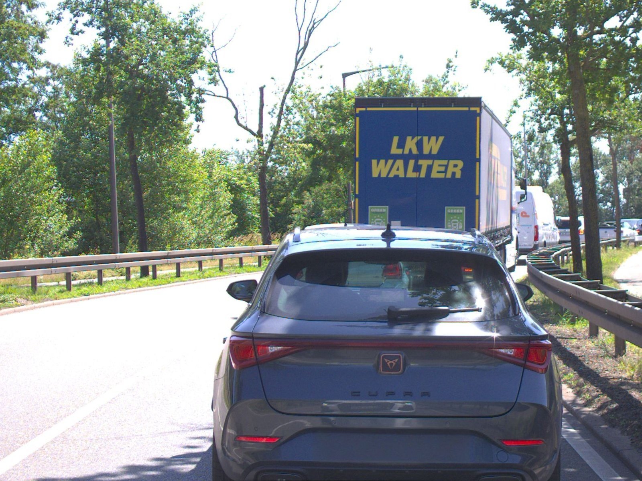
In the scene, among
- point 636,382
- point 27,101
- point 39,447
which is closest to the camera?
point 39,447

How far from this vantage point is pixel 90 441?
30.0 feet

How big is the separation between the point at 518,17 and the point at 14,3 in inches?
1592

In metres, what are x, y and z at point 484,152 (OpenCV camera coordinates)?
(3.24, -1.73, 27.21)

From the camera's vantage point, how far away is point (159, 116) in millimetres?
34514

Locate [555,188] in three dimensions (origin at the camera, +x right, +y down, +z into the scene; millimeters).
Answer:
(8912, -1946, 52240)

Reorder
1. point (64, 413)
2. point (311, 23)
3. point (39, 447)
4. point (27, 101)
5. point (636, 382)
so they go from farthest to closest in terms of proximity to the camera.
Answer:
point (27, 101), point (311, 23), point (636, 382), point (64, 413), point (39, 447)

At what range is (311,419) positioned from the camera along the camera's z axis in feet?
19.3

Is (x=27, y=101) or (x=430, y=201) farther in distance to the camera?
(x=27, y=101)

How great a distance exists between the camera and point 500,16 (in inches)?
889

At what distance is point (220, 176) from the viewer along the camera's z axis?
184ft

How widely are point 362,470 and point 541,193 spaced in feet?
142

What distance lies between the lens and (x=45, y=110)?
59.5 meters

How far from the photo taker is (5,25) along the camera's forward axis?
194 feet

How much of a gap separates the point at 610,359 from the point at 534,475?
7515 mm

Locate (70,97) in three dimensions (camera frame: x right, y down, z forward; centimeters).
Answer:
(-1086, -615, 5953)

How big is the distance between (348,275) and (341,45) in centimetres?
3975

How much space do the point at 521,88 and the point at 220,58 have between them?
887cm

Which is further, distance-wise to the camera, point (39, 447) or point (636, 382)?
point (636, 382)

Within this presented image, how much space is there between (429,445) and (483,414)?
27 cm

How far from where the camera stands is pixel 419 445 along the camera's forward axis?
587 centimetres

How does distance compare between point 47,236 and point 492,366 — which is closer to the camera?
point 492,366

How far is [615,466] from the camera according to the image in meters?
8.43
